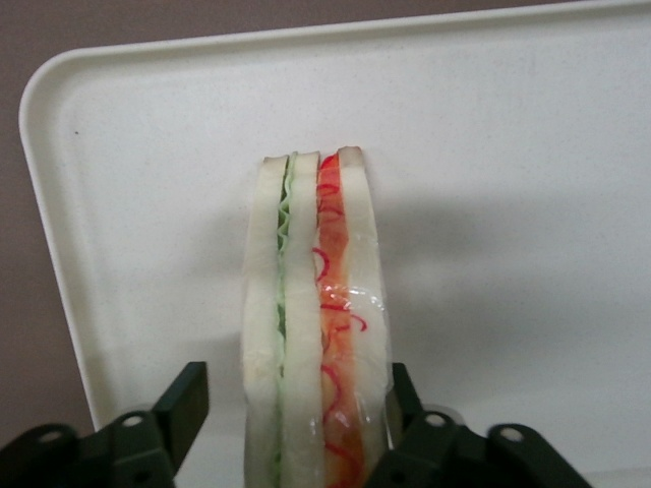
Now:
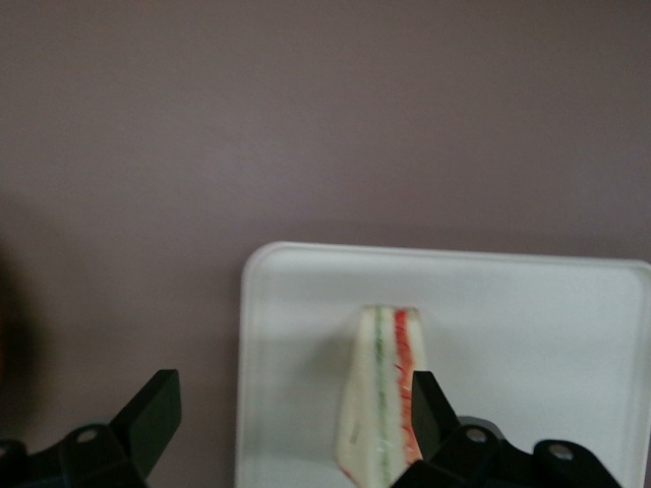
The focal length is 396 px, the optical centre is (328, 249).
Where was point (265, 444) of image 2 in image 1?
hidden
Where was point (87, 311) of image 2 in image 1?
out of view
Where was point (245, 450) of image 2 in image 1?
hidden
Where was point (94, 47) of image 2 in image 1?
out of view
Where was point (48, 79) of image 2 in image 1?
out of view
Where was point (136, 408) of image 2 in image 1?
on the gripper
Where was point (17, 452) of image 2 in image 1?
on the gripper
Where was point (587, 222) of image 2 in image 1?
out of view
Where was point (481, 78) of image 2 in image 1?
out of view
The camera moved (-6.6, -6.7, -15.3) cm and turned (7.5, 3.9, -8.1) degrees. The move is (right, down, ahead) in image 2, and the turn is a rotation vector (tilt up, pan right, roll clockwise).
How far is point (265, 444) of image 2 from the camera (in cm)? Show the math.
Same point in image 1: hidden, so can't triangulate
Depth ≈ 34.5 cm
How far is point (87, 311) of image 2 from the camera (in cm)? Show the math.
Same point in image 1: out of view, so can't triangulate
Depth ≈ 32.8 cm
